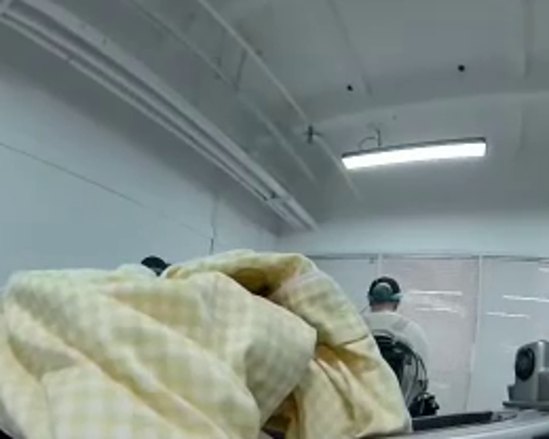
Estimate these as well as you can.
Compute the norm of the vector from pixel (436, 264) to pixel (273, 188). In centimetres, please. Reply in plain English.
Between pixel (436, 264) and pixel (273, 188), the distance is 186.4 centimetres.
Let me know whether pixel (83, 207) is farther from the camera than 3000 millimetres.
No
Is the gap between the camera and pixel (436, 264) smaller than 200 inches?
Yes
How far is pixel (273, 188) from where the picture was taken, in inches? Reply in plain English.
Measured from the camera, pixel (273, 188) is 128.7 inches away.
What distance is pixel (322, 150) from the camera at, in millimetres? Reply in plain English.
Looking through the camera, pixel (322, 150) is about 4013 millimetres away.
